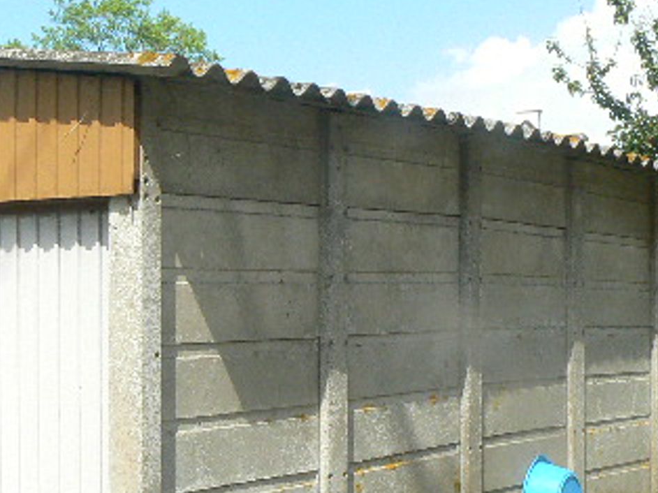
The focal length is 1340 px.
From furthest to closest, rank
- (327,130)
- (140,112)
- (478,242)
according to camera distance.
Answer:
1. (478,242)
2. (327,130)
3. (140,112)

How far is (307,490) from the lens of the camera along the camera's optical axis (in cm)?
616

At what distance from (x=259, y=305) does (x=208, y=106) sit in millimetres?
907

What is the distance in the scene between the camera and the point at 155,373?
5338mm

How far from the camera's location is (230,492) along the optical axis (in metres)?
5.73

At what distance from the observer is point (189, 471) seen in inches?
217

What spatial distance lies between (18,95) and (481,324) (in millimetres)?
3027

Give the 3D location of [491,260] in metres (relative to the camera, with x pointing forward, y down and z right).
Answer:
(7.72, 0.08, 0.93)

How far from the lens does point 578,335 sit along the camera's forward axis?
338 inches

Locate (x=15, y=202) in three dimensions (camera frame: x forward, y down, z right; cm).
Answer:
(592, -19, -139)

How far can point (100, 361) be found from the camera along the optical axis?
555 cm

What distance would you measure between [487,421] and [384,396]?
3.73ft

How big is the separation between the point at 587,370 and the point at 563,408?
44 cm

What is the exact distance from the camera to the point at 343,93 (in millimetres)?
5942

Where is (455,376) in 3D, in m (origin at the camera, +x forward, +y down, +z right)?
(7.31, 0.71, 0.69)

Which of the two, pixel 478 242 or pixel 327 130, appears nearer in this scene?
pixel 327 130

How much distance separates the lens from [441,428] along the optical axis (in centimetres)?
717

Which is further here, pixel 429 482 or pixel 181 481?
pixel 429 482

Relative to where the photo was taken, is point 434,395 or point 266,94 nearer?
point 266,94

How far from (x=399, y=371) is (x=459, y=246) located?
944mm

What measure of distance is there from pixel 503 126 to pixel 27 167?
2664mm

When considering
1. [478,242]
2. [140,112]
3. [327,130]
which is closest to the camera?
[140,112]

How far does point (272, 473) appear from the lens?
5939 millimetres
